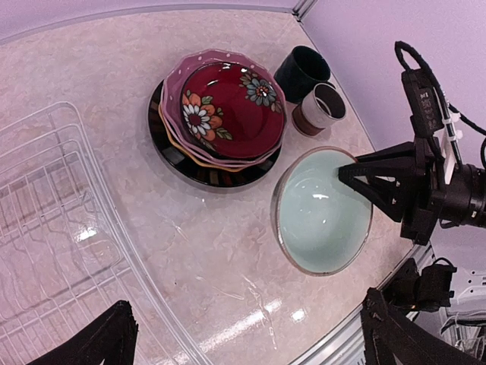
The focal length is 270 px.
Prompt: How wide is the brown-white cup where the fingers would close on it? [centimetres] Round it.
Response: About 7 centimeters

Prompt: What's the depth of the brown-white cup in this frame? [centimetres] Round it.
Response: About 46 centimeters

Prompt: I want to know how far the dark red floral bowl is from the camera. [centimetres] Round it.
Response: About 38 centimeters

